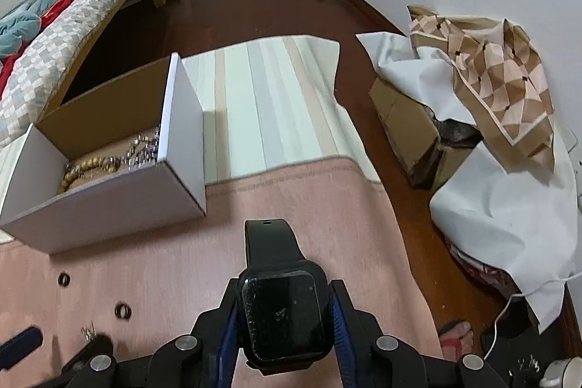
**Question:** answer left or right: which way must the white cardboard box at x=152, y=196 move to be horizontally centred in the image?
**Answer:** right

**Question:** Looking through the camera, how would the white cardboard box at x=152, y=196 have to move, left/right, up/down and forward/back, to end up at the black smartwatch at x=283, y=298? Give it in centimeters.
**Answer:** right by 8.5 / down by 4.1 / back by 7.4

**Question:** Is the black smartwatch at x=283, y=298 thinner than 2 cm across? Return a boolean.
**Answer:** false

